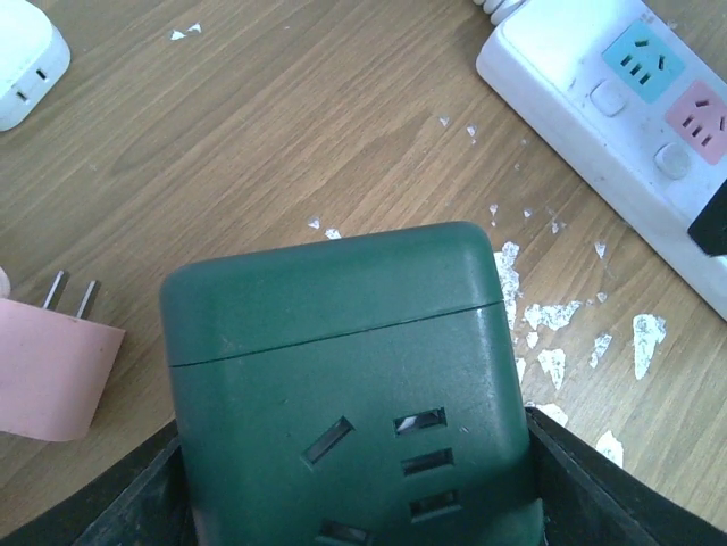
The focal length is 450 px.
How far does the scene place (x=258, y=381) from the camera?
0.231 feet

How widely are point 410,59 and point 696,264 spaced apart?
0.574 ft

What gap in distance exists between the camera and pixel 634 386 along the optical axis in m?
0.21

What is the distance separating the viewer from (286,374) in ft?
0.23

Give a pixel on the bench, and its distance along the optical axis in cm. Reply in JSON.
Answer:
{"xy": [285, 149], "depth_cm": 21.0}

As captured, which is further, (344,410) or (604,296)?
(604,296)

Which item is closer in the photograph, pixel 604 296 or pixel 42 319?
pixel 42 319

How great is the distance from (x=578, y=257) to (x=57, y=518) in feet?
0.74

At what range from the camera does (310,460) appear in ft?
0.23

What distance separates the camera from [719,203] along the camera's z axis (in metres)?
0.18

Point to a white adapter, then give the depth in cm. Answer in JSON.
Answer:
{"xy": [23, 63], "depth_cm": 18.3}

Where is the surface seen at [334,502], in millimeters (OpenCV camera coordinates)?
(-4, 36, 71)

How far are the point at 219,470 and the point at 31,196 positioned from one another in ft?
0.59

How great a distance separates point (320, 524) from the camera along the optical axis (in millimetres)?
71

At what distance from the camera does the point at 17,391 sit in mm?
150

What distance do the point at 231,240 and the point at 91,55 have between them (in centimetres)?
11.0

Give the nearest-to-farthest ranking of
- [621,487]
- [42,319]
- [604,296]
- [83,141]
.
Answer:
[621,487] < [42,319] < [83,141] < [604,296]

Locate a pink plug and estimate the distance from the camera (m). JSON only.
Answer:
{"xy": [51, 369], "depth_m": 0.153}

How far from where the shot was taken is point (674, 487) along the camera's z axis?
0.21 m

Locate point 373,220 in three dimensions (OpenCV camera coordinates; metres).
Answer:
(0.005, -0.027, 0.210)
